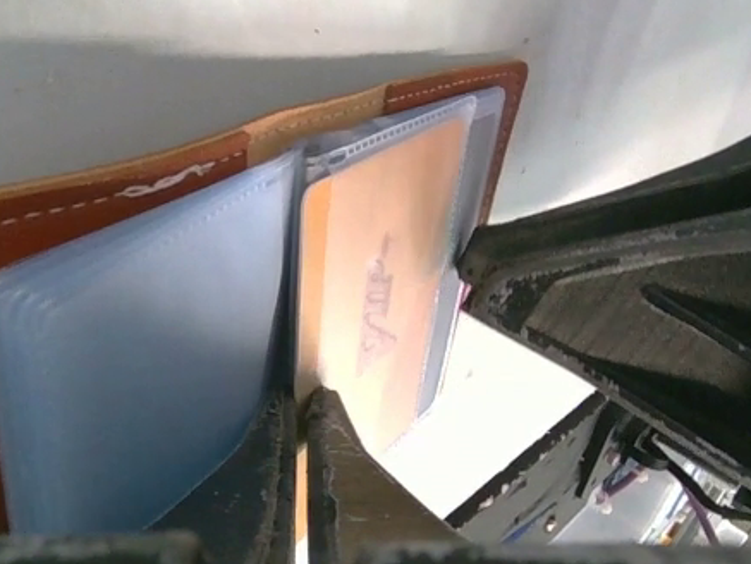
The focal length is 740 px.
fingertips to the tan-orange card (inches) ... 1.7
